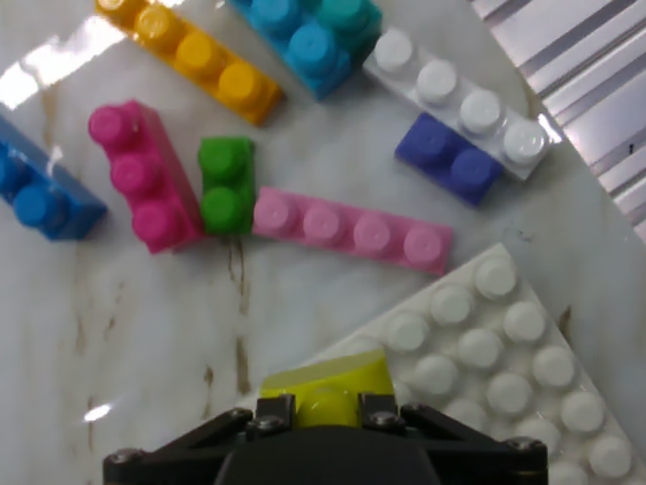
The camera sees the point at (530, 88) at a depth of 0.395 m.
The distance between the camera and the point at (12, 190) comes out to 0.373 m.
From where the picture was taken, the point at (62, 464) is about 0.425 m away.
